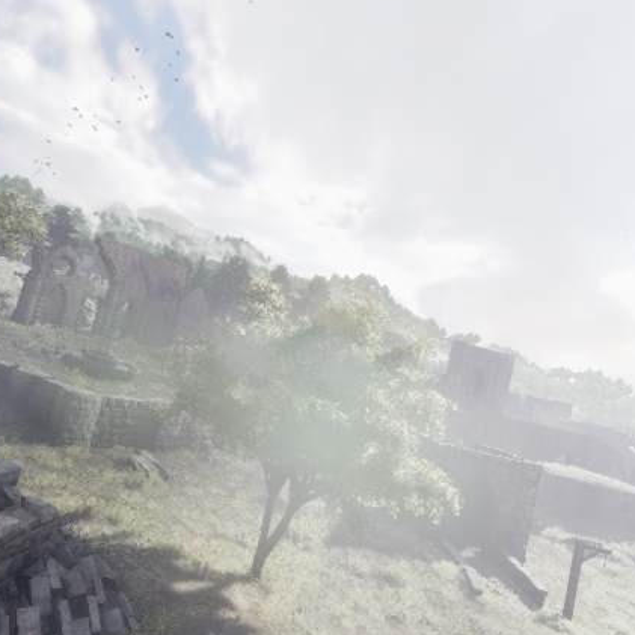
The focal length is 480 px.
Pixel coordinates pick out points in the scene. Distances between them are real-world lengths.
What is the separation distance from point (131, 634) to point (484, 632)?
1176 centimetres

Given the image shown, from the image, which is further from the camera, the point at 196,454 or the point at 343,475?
the point at 196,454

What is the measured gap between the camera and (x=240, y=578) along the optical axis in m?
15.4

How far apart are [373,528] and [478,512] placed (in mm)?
11241

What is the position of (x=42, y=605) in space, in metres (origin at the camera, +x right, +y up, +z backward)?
(-6.02, -6.40, -10.69)

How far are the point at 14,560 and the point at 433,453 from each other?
62.4 feet

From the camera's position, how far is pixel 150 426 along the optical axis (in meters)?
24.8

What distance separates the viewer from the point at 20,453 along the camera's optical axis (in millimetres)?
18866

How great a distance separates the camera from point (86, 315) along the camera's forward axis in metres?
62.6

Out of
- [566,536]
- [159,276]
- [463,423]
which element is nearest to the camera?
[566,536]

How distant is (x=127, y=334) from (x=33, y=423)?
31.1 m

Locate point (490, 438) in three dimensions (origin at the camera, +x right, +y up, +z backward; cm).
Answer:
(1663, -1169, -4470)

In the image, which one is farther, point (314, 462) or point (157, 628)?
point (314, 462)

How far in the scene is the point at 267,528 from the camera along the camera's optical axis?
15.9m

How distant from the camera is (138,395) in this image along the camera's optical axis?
3364 cm

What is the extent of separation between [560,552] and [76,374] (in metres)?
33.5

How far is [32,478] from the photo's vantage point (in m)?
17.6

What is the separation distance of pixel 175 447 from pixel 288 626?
46.2 feet

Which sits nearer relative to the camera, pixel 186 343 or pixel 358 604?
pixel 358 604

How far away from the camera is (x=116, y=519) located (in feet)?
54.1

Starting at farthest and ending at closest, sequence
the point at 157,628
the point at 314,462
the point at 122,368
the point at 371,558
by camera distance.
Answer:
the point at 122,368
the point at 371,558
the point at 314,462
the point at 157,628

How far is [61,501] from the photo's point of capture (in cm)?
1637

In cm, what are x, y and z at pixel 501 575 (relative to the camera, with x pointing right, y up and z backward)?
(880, -1237, -2200)
